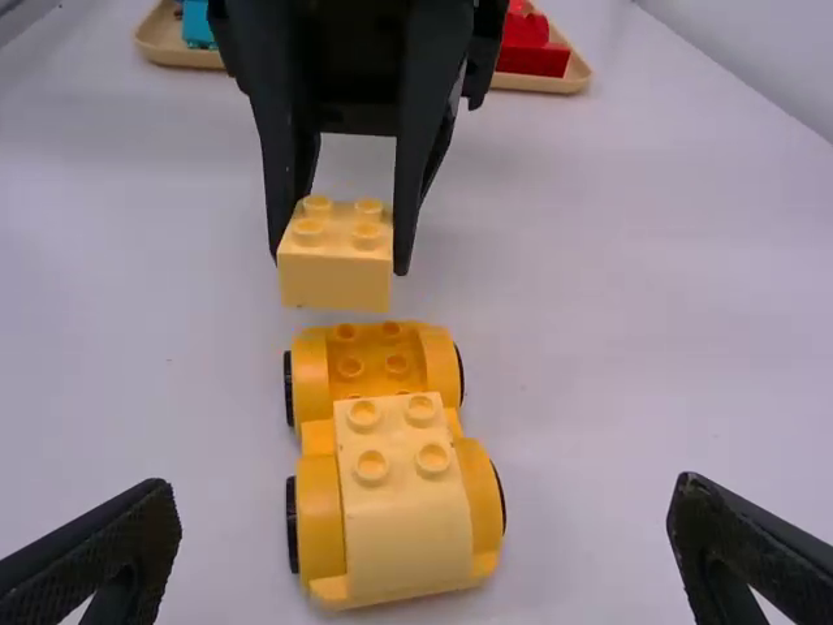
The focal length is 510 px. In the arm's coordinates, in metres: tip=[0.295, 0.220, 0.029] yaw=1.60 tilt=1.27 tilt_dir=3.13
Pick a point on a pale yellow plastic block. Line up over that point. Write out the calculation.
Pale yellow plastic block: pixel (405, 520)
Where the gripper would land: (401, 582)
Offset right in the image ≈ -0.001 m
Offset up in the image ≈ 0.012 m
Image right, in the arm's axes = (cos(yaw), sin(yaw)) = (cos(1.60), sin(1.60)) = (-0.029, 1.000)
Image up, in the arm's axes = (-sin(yaw), cos(yaw)) = (-1.000, -0.029)
Move = offset right × image right + offset up × image up = -0.001 × (-0.029, 1.000) + 0.012 × (-1.000, -0.029) = (-0.012, -0.001) m
New position = tip + move = (0.295, 0.220) + (-0.012, -0.001) = (0.283, 0.219) m
Length of the move = √((-0.012)² + (-0.001)²) = 0.012 m
Already lined up (within 0.02 m)? 0.012 < 0.02, so yes
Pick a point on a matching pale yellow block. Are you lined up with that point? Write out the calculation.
Matching pale yellow block: pixel (335, 271)
Where the gripper would land: (401, 582)
Offset right in the image ≈ -0.024 m
Offset up in the image ≈ 0.068 m
Image right, in the arm's axes = (cos(yaw), sin(yaw)) = (cos(1.60), sin(1.60)) = (-0.029, 1.000)
Image up, in the arm's axes = (-sin(yaw), cos(yaw)) = (-1.000, -0.029)
Move = offset right × image right + offset up × image up = -0.024 × (-0.029, 1.000) + 0.068 × (-1.000, -0.029) = (-0.067, -0.026) m
New position = tip + move = (0.295, 0.220) + (-0.067, -0.026) = (0.228, 0.194) m
Length of the move = √((-0.067)² + (-0.026)²) = 0.072 m
Lined up (within 0.02 m)? 0.072 ≥ 0.02, so no
